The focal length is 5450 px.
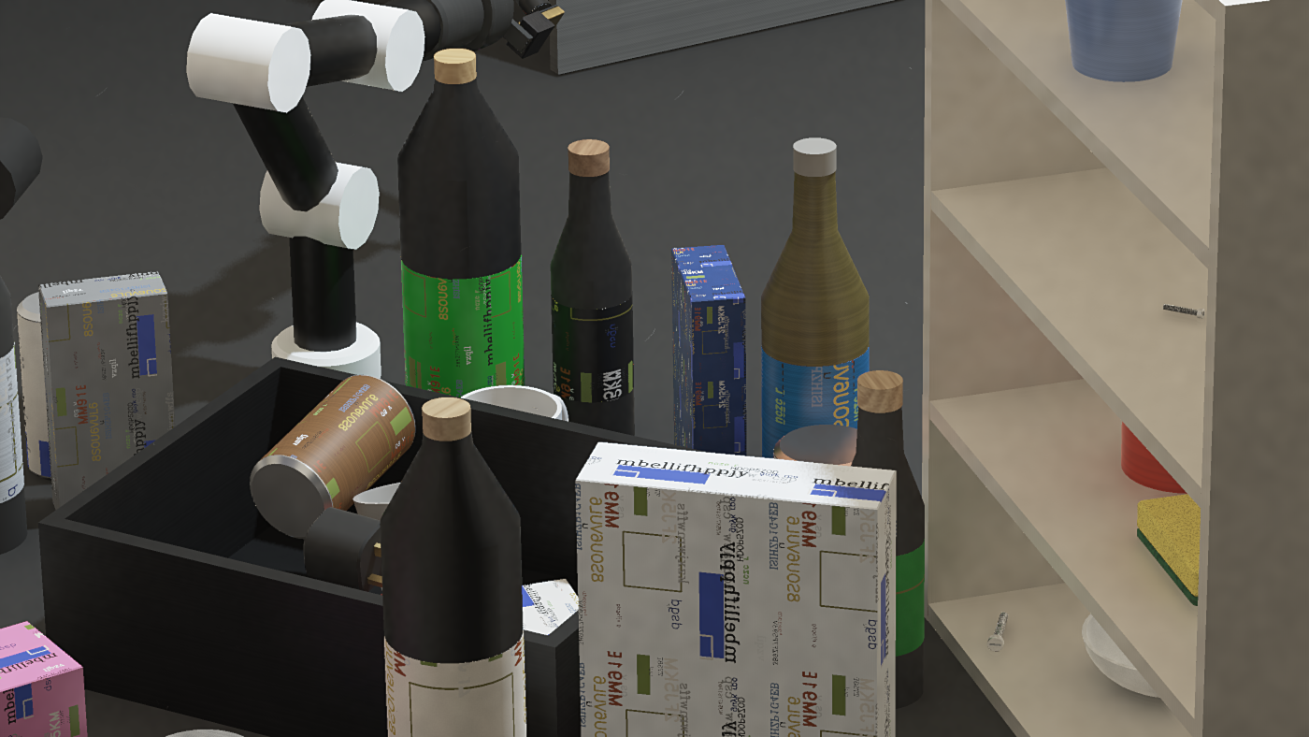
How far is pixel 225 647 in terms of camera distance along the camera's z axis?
11.910 ft

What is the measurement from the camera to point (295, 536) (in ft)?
12.255

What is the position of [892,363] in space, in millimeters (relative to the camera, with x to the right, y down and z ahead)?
(182, -4, 4169)

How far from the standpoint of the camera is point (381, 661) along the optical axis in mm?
3569

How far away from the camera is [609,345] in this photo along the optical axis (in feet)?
13.130

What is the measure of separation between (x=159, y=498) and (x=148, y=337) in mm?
160

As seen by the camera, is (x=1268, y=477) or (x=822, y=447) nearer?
(x=1268, y=477)

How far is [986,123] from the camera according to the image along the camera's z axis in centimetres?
363.7

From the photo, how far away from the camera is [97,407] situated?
3.903m

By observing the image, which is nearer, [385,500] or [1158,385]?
[1158,385]

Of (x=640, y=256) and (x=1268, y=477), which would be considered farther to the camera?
(x=640, y=256)

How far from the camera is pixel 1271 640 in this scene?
10.724ft

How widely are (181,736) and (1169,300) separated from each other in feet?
2.248

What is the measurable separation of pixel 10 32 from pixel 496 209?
1.031 m

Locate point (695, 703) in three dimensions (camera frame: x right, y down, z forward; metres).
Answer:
(0.025, 0.208, 3.379)

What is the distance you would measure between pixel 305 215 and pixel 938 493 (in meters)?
0.594

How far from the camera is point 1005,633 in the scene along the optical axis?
12.246 feet
